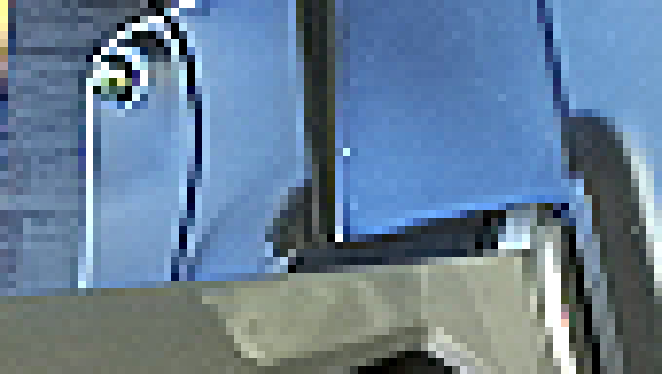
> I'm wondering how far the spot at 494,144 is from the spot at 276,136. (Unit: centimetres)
Around 16.6 centimetres.
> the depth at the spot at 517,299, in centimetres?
Roughly 30.7 centimetres from the viewpoint.
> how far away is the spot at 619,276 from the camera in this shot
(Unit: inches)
14.6 inches from the camera.
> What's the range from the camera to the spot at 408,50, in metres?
Its depth is about 0.515 metres.
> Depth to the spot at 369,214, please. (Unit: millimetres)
Somewhere near 494 millimetres.
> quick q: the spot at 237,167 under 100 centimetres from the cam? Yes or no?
yes
